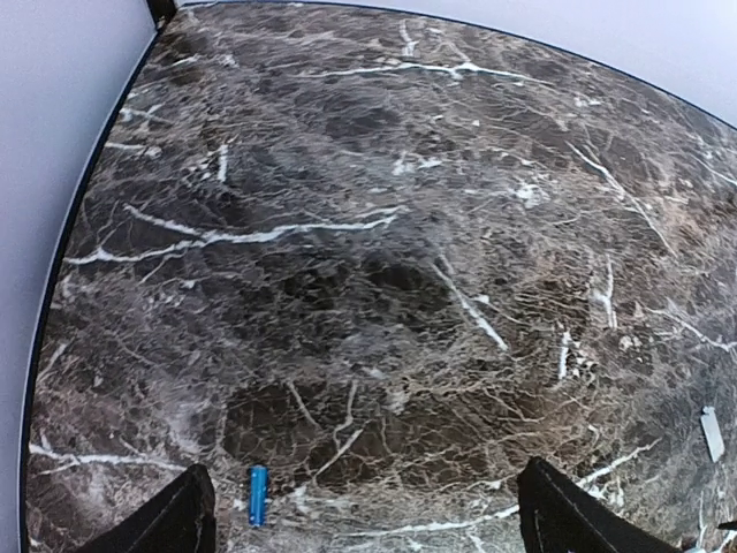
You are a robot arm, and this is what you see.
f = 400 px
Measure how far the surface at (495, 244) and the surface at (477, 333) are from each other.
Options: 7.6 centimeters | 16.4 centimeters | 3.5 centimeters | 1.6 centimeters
7.6 centimeters
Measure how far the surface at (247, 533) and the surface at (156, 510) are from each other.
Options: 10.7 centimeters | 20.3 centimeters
20.3 centimeters
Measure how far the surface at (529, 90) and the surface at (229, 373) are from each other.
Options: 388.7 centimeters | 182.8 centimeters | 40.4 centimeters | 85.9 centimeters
40.4 centimeters
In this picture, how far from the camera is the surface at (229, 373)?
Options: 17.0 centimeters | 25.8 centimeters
25.8 centimeters
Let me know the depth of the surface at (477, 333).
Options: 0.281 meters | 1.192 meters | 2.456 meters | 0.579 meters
0.281 meters
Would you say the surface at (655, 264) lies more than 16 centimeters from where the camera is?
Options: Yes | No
Yes
